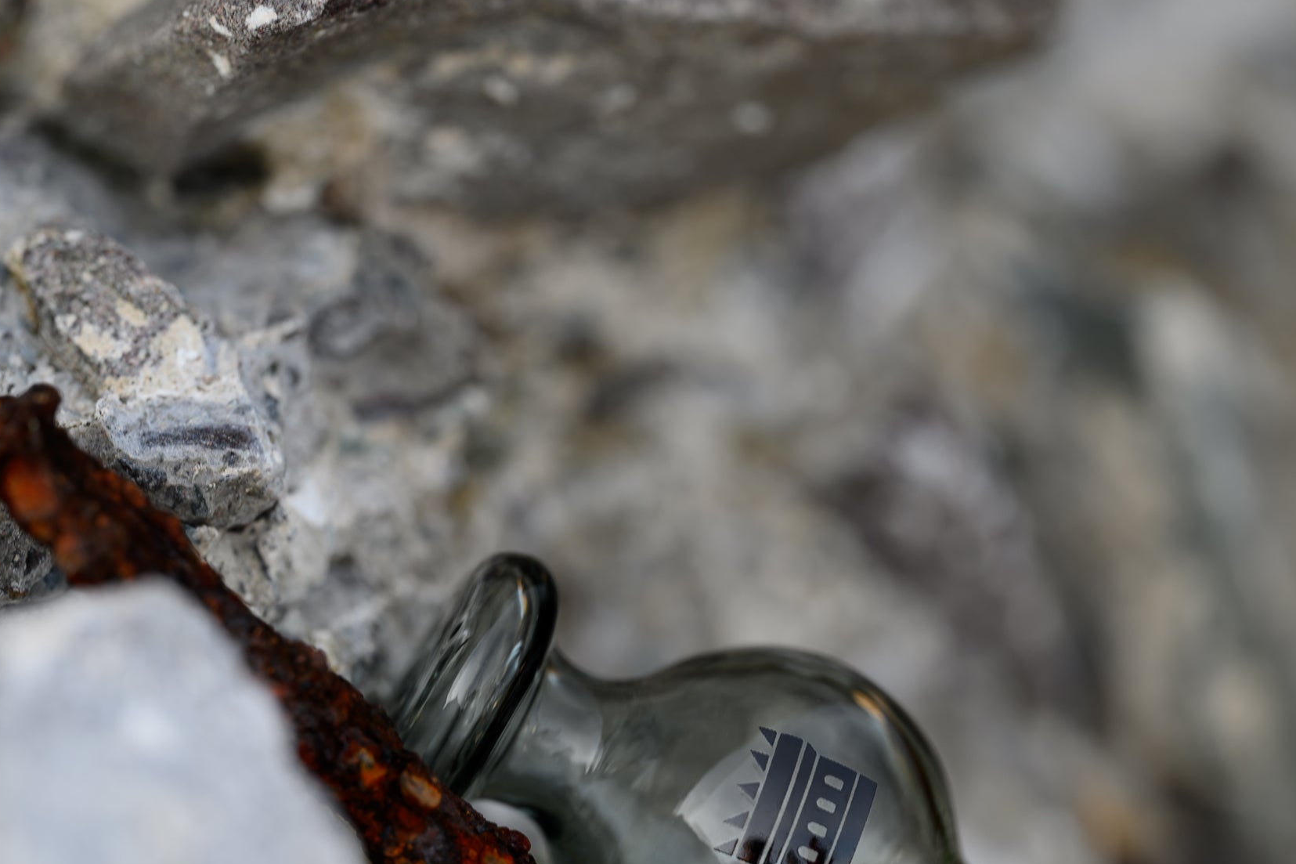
Which is nearer to the camera, would you say: the gray rock located at (569, 38) or the smoke-colored glass located at (723, 816)? -> the smoke-colored glass
